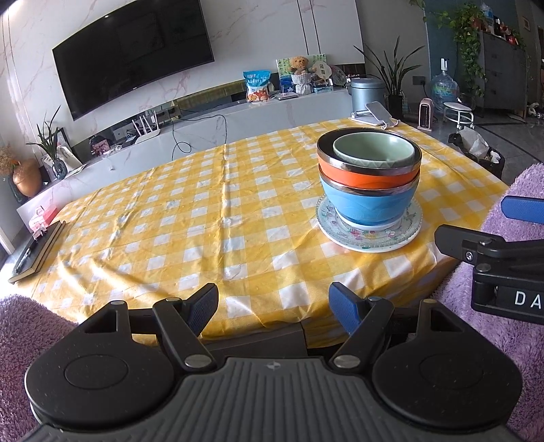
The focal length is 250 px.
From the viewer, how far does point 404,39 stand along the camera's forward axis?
1.569 meters

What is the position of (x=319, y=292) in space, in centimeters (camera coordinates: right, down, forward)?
(5.0, 7.1, 26.4)

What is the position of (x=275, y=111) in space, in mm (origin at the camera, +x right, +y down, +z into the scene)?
(20, -789, 1617)

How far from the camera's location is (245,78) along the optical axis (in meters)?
1.637

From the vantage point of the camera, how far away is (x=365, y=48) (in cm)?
160.9

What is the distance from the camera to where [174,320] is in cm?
8.1

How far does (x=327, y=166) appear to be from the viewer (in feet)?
0.868

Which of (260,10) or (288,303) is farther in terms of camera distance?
(260,10)

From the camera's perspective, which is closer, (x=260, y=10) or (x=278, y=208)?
(x=278, y=208)

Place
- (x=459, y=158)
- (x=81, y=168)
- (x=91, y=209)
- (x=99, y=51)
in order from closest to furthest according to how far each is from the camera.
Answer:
(x=459, y=158), (x=91, y=209), (x=99, y=51), (x=81, y=168)

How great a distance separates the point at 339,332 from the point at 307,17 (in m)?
2.056

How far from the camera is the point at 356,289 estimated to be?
26.1cm

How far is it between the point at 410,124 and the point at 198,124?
5.353ft

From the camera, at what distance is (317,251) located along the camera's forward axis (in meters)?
0.314

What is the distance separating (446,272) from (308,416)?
0.319m

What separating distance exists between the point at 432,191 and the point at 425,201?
0.037 metres

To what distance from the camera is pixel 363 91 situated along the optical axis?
1423 millimetres
